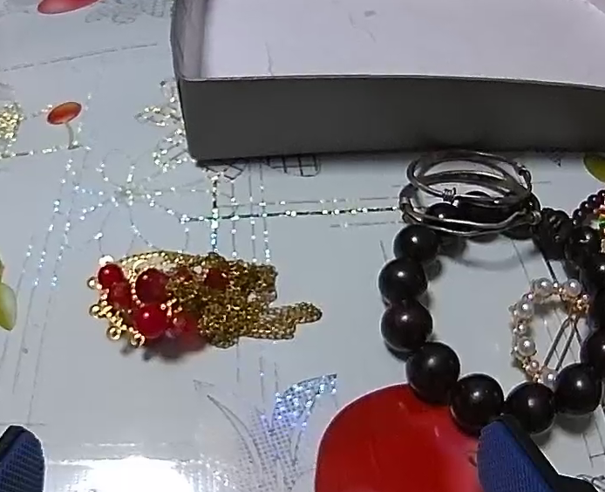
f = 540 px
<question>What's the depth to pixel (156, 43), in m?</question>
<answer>Pixel (156, 43) sits about 0.272 m away.</answer>
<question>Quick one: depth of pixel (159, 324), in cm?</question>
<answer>Pixel (159, 324) sits about 14.2 cm away.</answer>
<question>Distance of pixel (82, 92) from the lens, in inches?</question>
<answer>About 9.4 in from the camera.</answer>
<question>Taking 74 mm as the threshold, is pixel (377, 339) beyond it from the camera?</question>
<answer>yes</answer>
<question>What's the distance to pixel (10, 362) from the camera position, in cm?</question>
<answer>Looks like 14.4 cm.</answer>
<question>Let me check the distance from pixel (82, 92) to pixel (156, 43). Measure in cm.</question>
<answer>Close to 5.6 cm.</answer>
